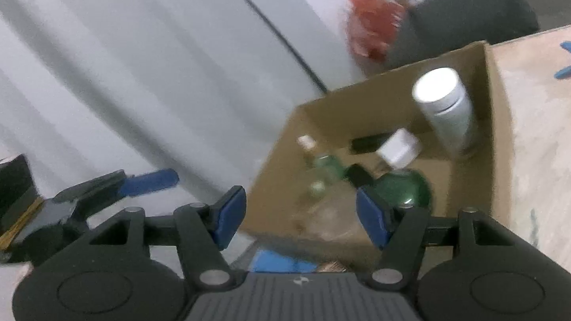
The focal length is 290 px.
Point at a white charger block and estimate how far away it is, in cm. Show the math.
Position in the image: (399, 146)
Edge pixels: (386, 163), (414, 135)
Size in the image = √((414 − 386)² + (163 − 135)²) = 40 px
True size ≈ 5.2 cm
Depth = focal length × true size / size in the image = 290 × 5.2 / 40 = 37.7 cm
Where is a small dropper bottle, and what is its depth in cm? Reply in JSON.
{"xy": [308, 146], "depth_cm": 40.7}
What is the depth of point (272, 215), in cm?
38.4
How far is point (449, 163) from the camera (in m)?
0.324
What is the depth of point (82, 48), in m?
0.803
